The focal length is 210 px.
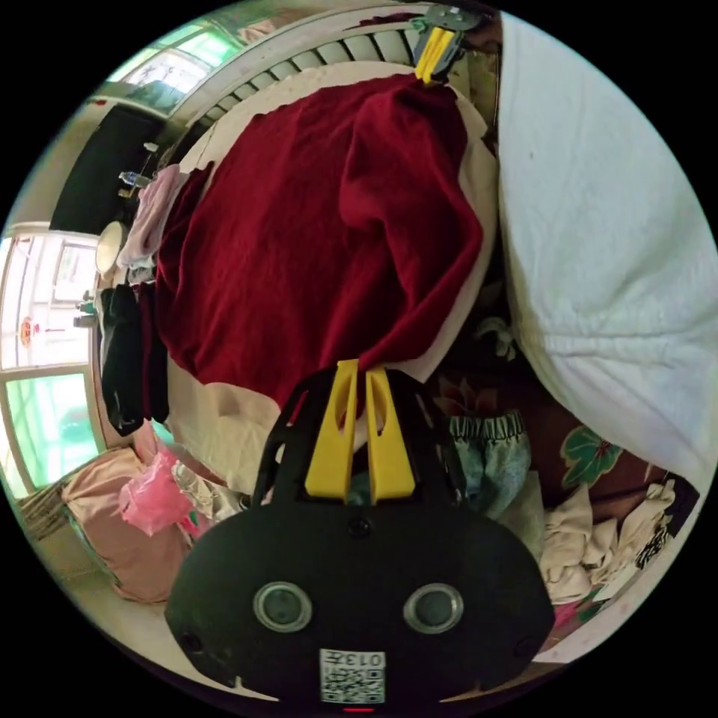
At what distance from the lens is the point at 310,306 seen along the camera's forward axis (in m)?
0.257

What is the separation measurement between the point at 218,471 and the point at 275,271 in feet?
1.503

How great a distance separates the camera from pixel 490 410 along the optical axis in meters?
0.303

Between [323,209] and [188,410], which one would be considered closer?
[323,209]

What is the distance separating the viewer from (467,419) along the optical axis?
0.970 ft

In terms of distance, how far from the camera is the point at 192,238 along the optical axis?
32.9cm

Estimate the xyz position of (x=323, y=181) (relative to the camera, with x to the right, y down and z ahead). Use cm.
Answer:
(-5.4, -26.0, 22.6)

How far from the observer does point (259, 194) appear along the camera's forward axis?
0.268 metres

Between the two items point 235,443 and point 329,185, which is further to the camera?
point 235,443

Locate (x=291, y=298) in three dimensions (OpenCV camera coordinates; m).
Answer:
(-0.093, -0.089, 0.262)

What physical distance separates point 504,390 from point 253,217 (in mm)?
518

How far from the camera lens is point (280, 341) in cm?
27.9

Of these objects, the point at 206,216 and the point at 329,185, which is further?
the point at 206,216

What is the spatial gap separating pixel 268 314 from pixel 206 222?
33.2 centimetres

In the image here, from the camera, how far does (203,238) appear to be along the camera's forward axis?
335mm

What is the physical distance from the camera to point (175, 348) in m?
0.349

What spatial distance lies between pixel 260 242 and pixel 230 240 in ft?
0.344

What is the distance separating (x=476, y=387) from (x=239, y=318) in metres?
0.411

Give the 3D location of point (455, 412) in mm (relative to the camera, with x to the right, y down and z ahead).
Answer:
(157, 80, 323)

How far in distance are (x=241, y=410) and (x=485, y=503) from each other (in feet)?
1.430

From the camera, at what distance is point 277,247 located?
261 millimetres
